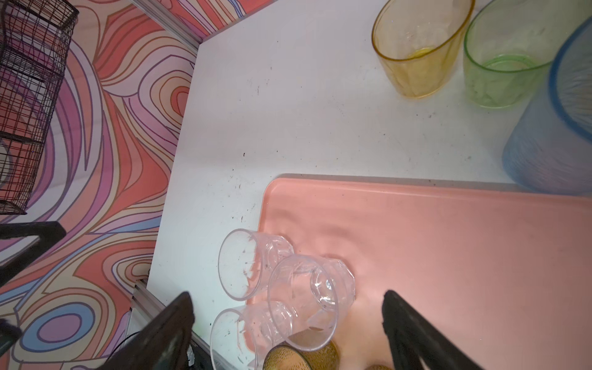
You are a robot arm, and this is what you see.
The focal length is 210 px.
Prompt: How far should the hand move laterally to line up with the tray located at (449, 240) (millimeters)?
Response: right by 177 mm

Prompt: find the forward offset of the tray located at (449, 240) from the fingertips along the tool axis
In millimeters, please.
Response: 116 mm

